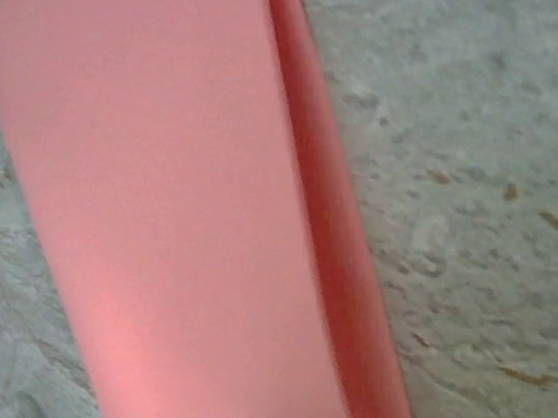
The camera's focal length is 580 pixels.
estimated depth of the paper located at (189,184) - 11.0cm
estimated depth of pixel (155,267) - 12.7cm
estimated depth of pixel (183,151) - 10.8cm
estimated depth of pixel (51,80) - 13.1cm
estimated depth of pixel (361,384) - 9.7cm
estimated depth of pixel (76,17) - 11.6cm
